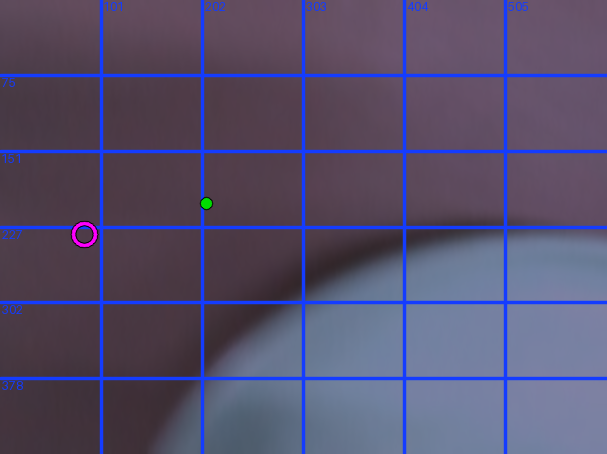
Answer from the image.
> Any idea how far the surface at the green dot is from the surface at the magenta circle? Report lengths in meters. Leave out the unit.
0.031
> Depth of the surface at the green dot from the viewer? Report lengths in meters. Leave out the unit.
0.213
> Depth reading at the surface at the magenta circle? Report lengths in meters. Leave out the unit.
0.215
